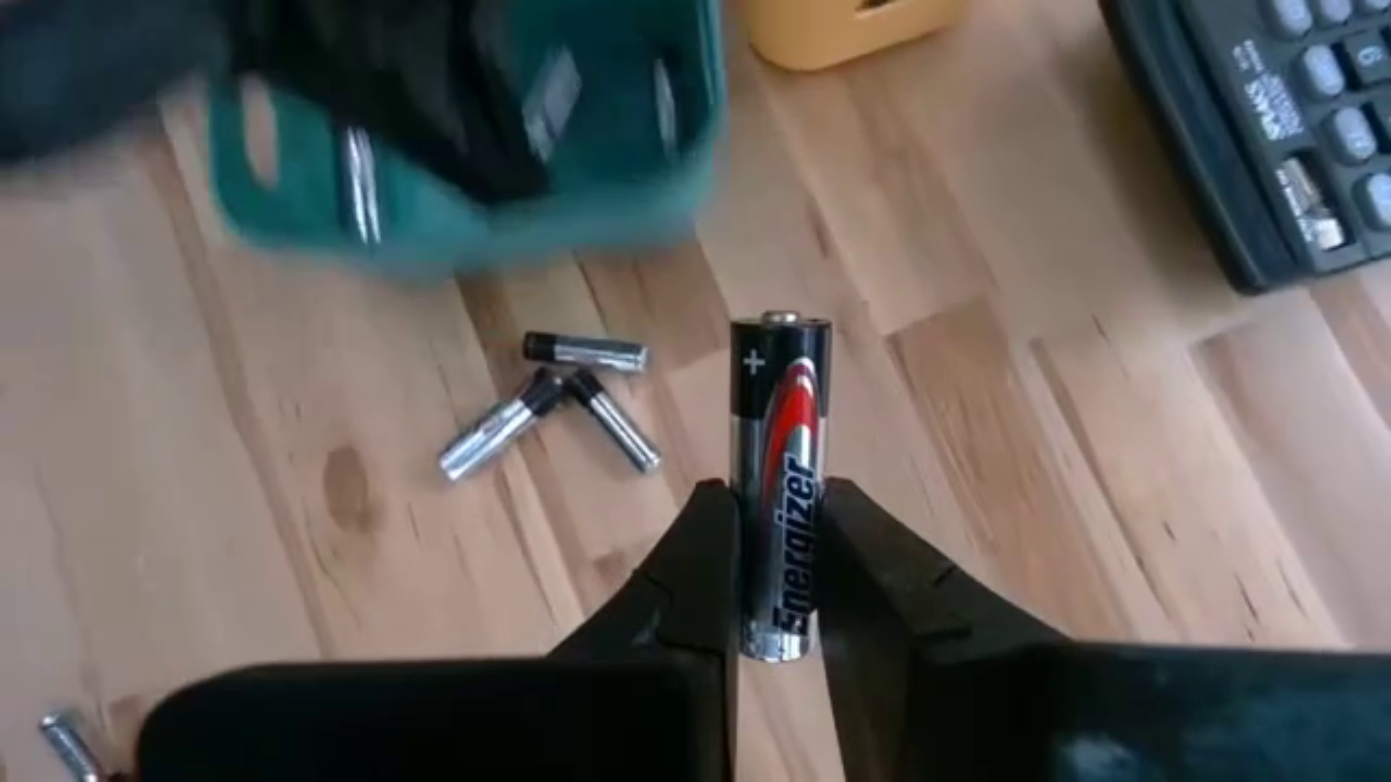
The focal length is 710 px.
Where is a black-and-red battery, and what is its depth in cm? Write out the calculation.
Location: (781, 513)
Opposite edges: (781, 311), (781, 661)
Apparent size = 661 − 311 = 350 px
True size ≈ 4.8 cm
Distance = focal length × true size / apparent size = 710 × 4.8 / 350 = 9.7 cm
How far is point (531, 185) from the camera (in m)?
0.210
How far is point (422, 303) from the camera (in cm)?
26.2
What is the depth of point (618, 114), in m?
0.263
